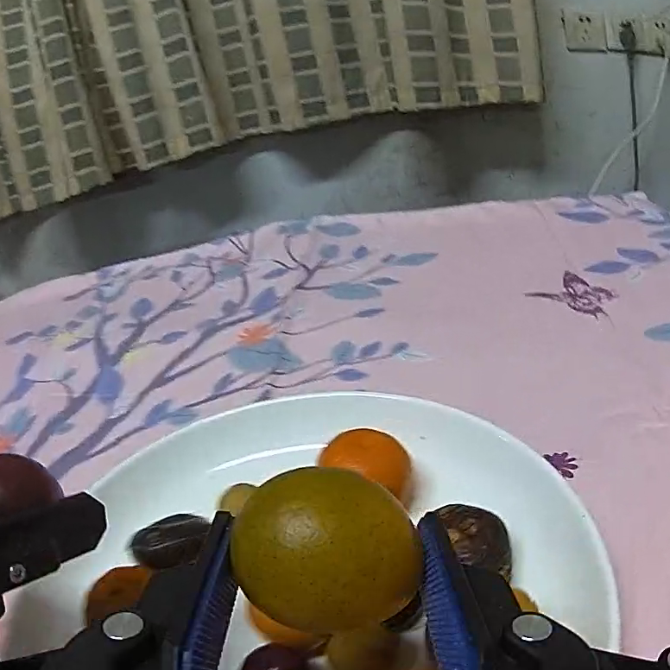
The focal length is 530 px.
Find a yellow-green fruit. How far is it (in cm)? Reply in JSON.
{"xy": [324, 546], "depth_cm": 9.7}
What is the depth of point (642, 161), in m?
0.869
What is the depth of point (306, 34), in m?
0.761
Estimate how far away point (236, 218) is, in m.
1.040
